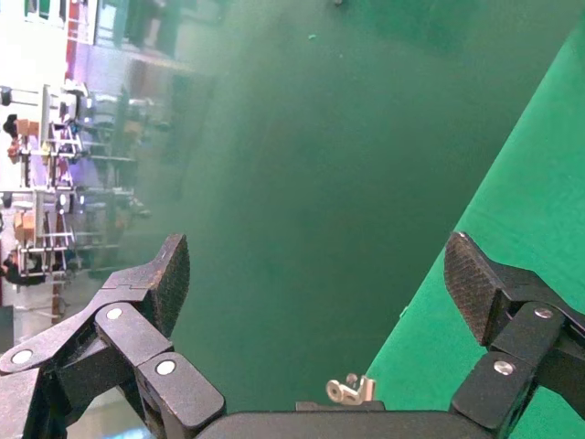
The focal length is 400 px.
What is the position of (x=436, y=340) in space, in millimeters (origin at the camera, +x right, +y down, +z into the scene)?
(139, 117, 382)

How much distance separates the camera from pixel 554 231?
0.295 metres

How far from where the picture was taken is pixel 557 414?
0.295 m

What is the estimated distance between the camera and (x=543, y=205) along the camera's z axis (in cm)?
30.0

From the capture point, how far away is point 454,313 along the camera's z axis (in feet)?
1.199

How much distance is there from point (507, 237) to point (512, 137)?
8.0 centimetres

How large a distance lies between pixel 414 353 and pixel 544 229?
0.179 meters

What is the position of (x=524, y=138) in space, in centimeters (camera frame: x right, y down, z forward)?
(18.1, -6.3, 30.9)

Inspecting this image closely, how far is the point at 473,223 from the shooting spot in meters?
0.344

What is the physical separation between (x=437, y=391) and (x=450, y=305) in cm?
8.9

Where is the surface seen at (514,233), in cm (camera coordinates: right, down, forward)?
(17.8, 1.1, 31.8)

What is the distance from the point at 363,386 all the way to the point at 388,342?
71 mm

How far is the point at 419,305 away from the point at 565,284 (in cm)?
13.6

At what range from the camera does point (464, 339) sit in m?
0.359

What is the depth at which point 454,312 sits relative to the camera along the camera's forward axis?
0.366 m

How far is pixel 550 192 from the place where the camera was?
29.5 cm

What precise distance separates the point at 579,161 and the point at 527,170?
3.5cm

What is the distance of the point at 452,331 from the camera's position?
367 millimetres
